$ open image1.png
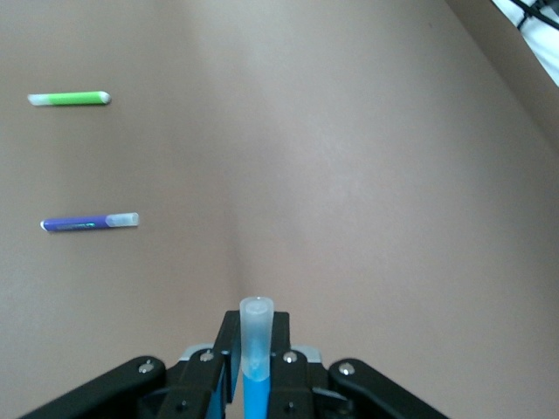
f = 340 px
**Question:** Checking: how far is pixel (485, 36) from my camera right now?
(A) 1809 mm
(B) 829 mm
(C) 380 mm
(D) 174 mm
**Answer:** C

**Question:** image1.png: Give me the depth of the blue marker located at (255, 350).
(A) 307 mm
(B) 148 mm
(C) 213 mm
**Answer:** B

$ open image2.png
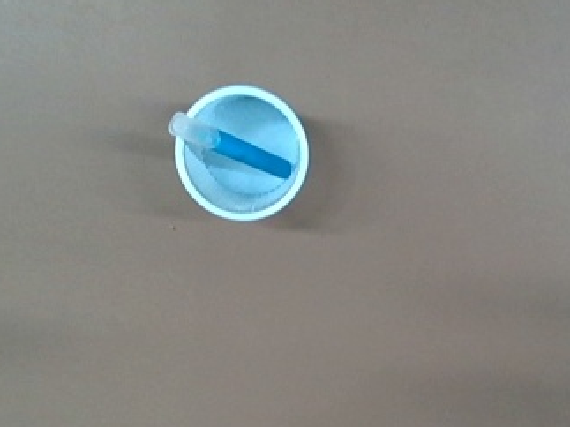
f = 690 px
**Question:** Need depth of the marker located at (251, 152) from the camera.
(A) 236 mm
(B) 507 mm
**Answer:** B

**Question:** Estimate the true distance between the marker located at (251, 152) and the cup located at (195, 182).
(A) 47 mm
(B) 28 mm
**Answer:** A

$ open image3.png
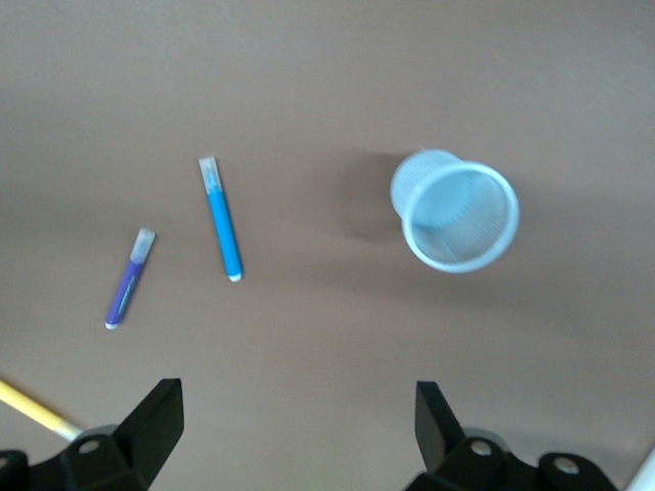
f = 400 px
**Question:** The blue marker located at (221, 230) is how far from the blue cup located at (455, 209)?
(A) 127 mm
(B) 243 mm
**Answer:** B

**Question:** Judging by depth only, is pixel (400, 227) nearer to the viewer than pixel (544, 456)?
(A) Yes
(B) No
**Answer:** B

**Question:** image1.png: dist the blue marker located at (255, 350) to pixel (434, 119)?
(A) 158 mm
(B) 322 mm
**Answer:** B

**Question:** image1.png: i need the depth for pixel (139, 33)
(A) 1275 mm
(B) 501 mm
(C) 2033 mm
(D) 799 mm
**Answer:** B

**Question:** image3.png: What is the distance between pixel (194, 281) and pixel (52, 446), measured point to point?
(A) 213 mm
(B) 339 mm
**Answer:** B

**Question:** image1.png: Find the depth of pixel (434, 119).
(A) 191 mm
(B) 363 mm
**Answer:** B

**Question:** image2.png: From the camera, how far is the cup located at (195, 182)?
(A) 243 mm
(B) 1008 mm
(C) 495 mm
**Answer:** C

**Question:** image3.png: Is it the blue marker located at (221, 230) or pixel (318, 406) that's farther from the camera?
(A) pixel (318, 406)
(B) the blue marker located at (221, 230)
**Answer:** A

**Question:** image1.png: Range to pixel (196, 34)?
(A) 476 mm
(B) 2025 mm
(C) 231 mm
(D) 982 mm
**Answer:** A

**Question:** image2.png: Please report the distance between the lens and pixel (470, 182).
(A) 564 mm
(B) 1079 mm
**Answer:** A

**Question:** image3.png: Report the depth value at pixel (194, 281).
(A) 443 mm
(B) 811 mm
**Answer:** A

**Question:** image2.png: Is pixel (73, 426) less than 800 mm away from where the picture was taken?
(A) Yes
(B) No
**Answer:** A

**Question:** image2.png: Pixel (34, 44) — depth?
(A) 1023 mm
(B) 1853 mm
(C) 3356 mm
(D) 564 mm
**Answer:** D

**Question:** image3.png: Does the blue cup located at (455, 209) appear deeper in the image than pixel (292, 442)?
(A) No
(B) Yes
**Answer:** A

